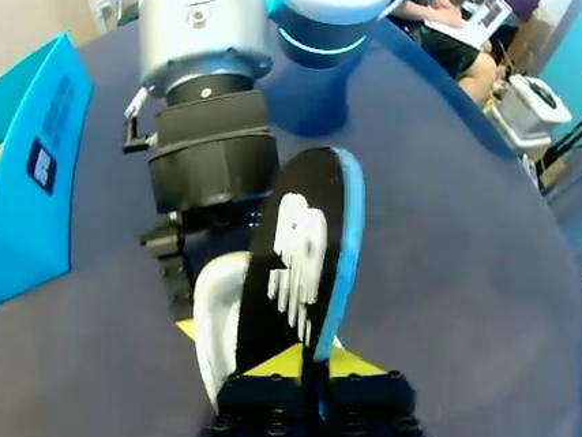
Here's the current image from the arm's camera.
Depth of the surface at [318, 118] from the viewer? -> 360 mm
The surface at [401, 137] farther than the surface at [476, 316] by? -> 105 mm
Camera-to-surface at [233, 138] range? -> 153 mm
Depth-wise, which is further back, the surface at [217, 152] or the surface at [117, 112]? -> the surface at [117, 112]
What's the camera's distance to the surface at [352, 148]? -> 338 mm
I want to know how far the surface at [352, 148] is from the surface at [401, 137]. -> 75 mm
